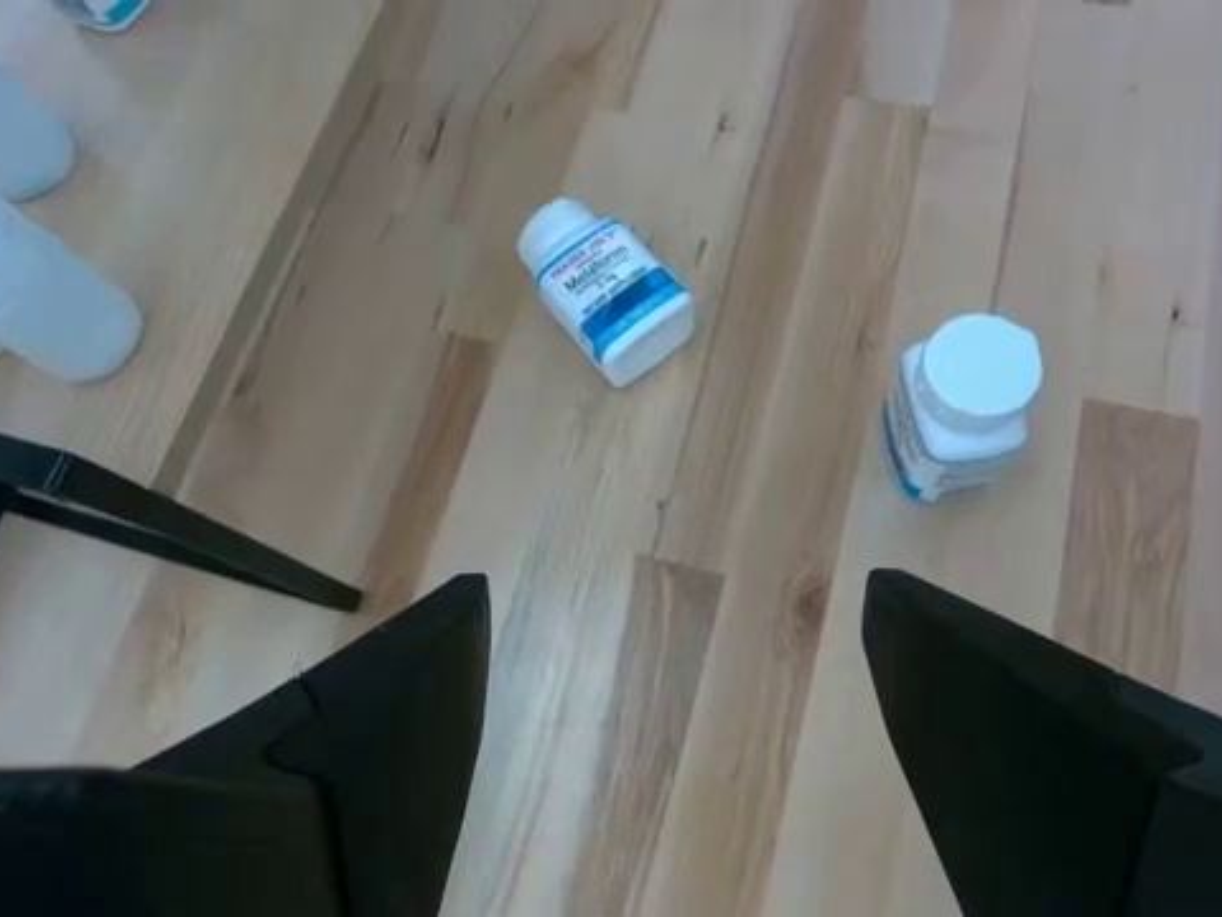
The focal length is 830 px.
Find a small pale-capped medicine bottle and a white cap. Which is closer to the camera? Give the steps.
Small pale-capped medicine bottle: pixel (612, 294), depth: about 36.4 cm
White cap: pixel (981, 370), depth: about 28.2 cm
Depths: 28.2 < 36.4
Closer to the camera: white cap
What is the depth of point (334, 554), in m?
0.39
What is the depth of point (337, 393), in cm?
41.3
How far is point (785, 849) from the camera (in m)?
0.32
